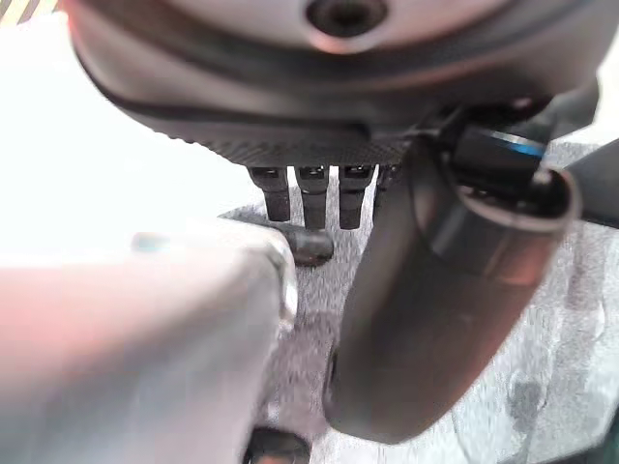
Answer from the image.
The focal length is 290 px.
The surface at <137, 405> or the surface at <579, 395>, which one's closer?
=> the surface at <137, 405>
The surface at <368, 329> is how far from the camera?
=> about 7.6 cm
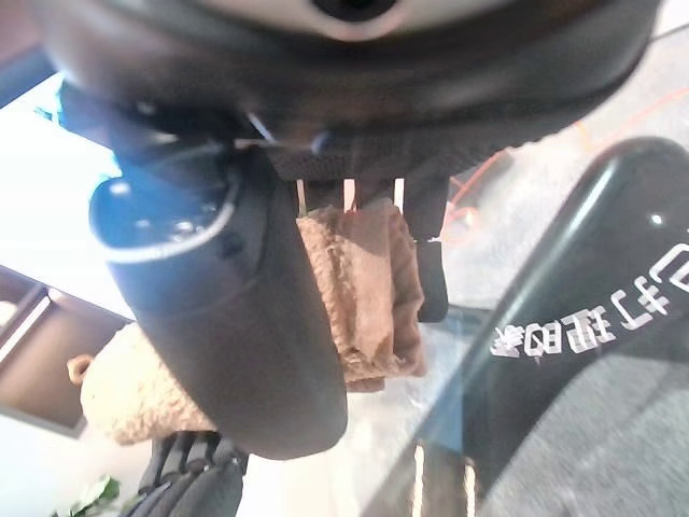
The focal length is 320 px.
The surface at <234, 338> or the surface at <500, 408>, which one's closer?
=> the surface at <234, 338>
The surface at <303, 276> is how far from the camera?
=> about 6.7 cm
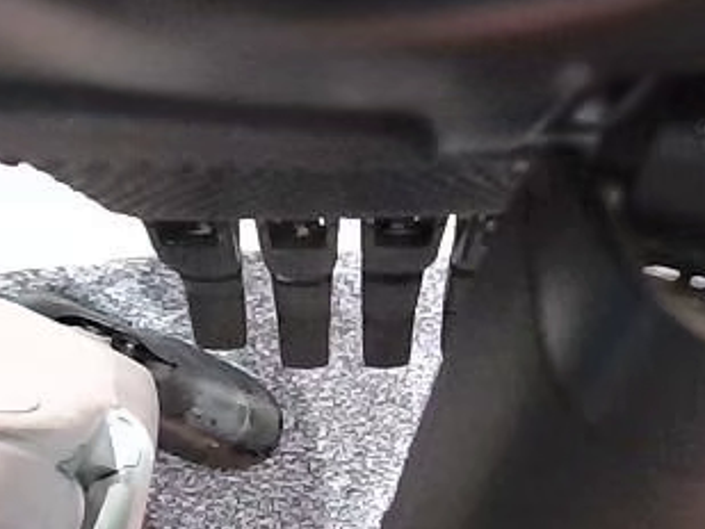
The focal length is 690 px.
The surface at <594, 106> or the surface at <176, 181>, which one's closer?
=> the surface at <594, 106>
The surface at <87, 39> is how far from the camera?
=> about 5.7 cm
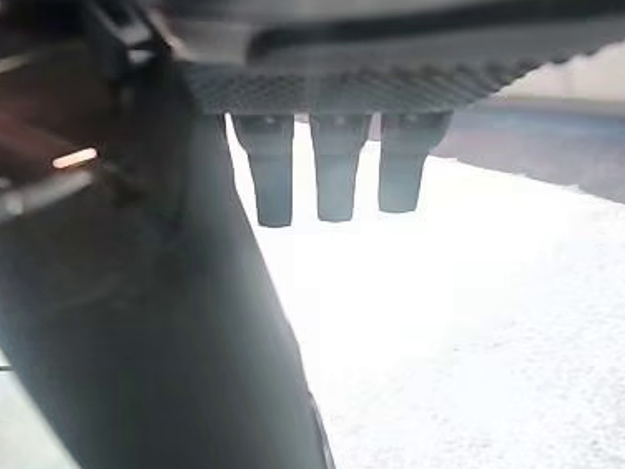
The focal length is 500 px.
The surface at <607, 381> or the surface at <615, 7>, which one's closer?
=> the surface at <615, 7>
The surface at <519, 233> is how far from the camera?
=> about 69.9 cm
